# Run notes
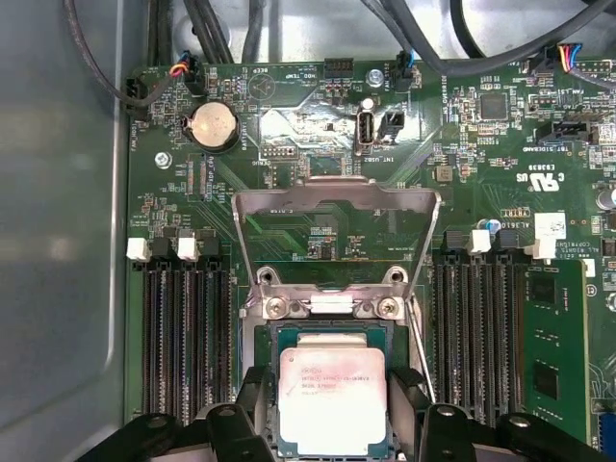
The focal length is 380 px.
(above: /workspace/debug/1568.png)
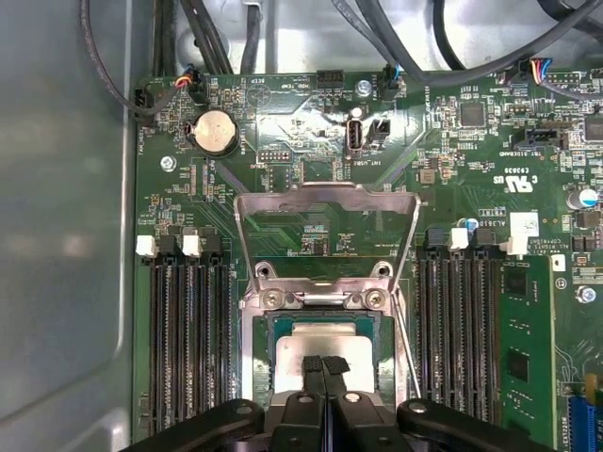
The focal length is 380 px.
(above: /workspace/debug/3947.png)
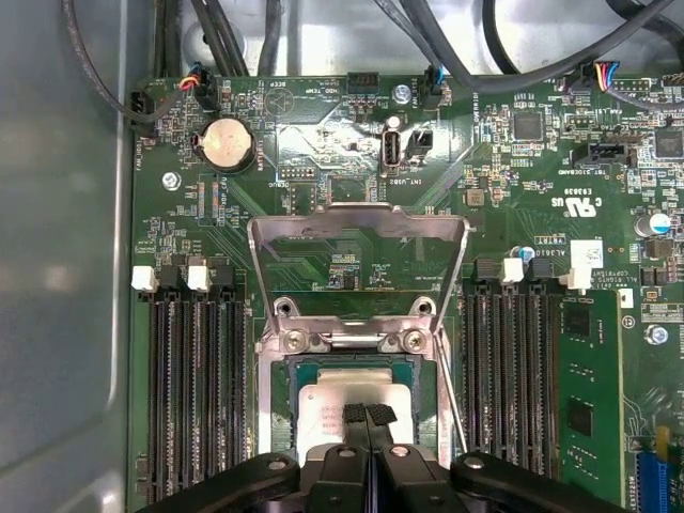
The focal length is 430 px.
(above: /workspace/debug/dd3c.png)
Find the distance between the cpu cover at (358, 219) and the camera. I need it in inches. Roughly 4.4 inches.
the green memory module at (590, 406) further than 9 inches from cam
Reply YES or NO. NO.
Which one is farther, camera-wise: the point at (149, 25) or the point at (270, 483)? The point at (149, 25).
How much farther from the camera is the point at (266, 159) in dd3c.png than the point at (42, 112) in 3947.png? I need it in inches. 2.0 inches.
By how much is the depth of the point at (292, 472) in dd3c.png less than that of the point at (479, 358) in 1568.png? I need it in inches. 2.2 inches.
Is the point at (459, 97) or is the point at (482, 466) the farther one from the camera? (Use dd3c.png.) The point at (459, 97).
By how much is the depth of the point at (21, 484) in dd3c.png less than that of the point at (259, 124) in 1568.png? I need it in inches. 2.1 inches.
